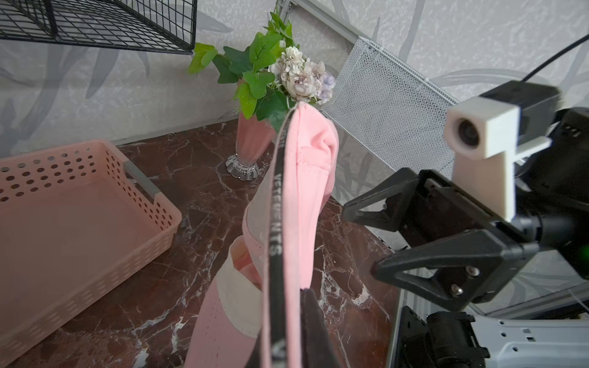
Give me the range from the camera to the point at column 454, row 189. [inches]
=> About 7.2 in from the camera.
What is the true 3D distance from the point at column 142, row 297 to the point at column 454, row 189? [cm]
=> My estimate is 42.3 cm.
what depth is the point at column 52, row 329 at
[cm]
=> It's about 24.6 cm away.
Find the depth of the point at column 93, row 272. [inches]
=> About 11.9 in.
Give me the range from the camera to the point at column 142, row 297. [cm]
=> Roughly 31.3 cm from the viewpoint.
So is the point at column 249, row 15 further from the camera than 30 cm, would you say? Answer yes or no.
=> Yes
